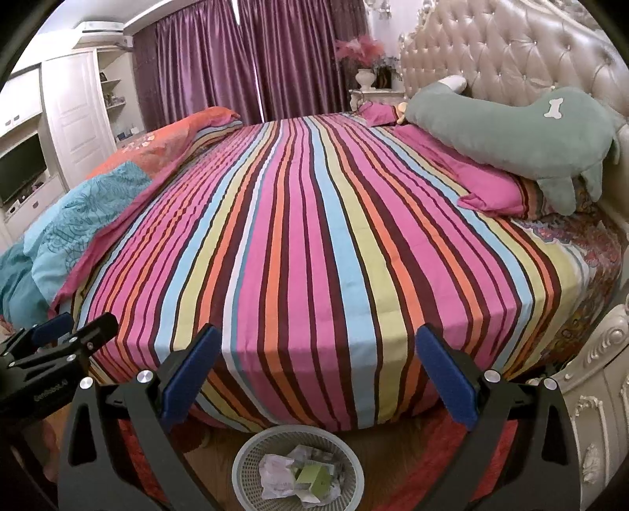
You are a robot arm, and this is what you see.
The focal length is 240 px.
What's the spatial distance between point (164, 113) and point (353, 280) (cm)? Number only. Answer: 311
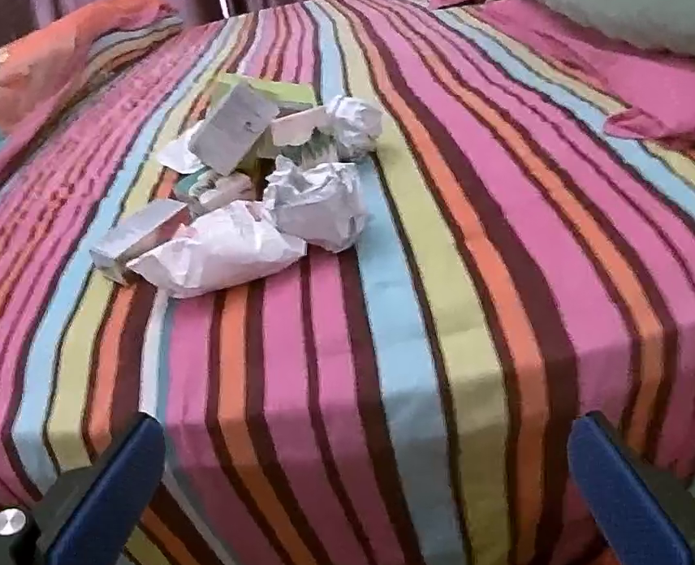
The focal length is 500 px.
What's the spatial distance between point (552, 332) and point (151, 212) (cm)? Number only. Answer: 33
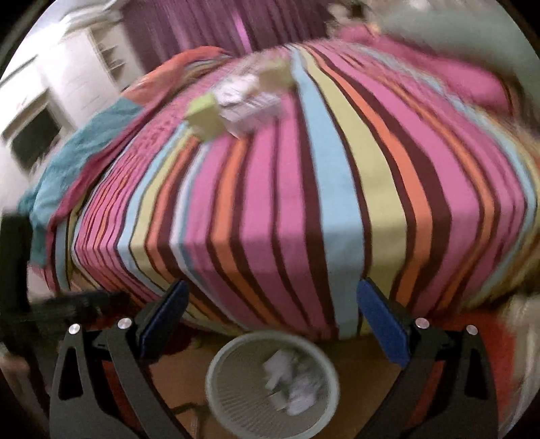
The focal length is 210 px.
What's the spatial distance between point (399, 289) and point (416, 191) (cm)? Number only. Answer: 11
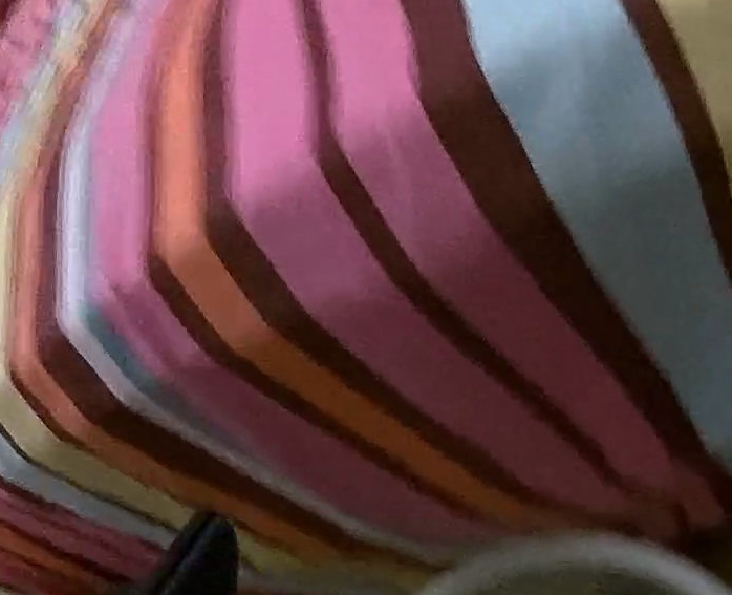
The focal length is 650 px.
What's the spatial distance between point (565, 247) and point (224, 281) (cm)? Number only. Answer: 9
